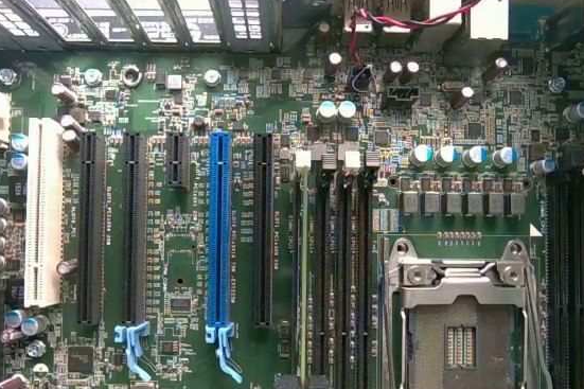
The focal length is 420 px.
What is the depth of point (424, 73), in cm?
20.5
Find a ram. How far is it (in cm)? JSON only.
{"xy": [304, 282], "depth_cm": 19.6}
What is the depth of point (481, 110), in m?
0.20
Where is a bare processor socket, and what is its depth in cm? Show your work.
Pixel: (461, 339)
Edges: (400, 345), (543, 346)
Size in pixels = √((543 - 400)² + (346 - 345)²) = 143 px
True size ≈ 7.0 cm
Distance = focal length × true size / size in pixels = 420 × 7.0 / 143 = 20.6 cm
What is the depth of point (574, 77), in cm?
20.7
